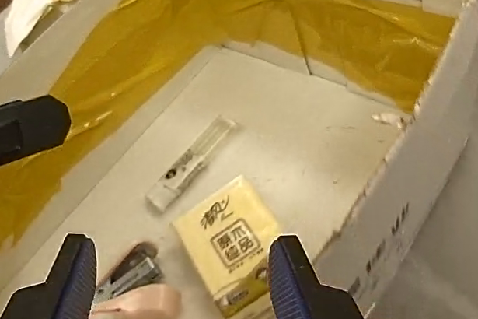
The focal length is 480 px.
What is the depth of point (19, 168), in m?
0.314
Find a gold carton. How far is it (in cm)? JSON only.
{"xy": [228, 233], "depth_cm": 26.3}
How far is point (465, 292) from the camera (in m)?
0.212
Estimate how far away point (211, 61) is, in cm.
39.8
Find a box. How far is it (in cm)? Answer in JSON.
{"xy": [340, 58], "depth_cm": 30.7}
